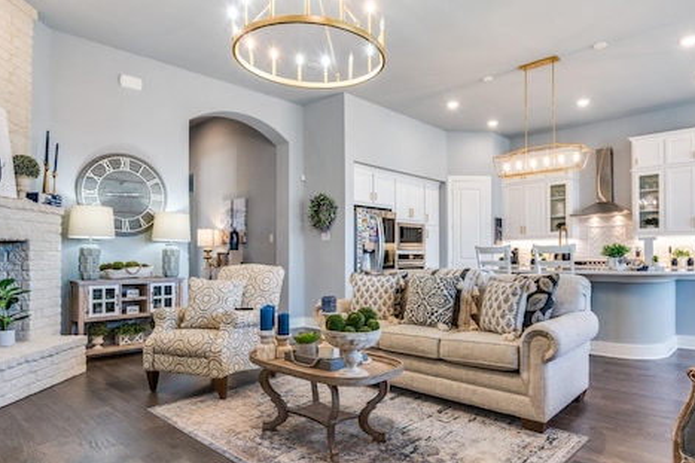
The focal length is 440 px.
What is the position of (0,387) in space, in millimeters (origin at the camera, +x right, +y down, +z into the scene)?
(-2426, 1115, 3341)

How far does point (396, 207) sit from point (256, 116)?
2.44m

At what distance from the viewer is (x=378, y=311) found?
3.87 metres

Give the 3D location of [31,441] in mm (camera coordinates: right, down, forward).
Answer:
(-1817, 1228, 2712)

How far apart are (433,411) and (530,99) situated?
4904 millimetres

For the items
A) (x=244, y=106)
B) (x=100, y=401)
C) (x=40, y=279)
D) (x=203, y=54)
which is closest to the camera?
(x=100, y=401)

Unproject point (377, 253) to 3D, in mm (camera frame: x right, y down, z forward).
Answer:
(463, 338, 6498)

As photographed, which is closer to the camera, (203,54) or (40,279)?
(40,279)

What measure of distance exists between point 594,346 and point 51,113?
6.16 metres

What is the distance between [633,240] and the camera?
6549 mm

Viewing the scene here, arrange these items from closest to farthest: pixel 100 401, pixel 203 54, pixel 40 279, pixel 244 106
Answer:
pixel 100 401, pixel 40 279, pixel 203 54, pixel 244 106

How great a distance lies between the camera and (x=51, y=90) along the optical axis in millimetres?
4869

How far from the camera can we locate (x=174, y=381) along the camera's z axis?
12.8ft

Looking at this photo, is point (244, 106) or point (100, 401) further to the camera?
point (244, 106)

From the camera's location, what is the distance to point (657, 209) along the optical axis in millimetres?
6137

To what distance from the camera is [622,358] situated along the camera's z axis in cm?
430

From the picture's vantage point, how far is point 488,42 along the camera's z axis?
15.1 ft

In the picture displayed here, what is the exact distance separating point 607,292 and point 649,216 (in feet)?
8.58

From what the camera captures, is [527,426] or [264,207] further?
[264,207]

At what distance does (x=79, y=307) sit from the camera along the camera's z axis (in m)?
4.56

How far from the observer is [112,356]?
16.0ft

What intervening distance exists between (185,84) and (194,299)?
3115 mm

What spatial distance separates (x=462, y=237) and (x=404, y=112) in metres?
2.39
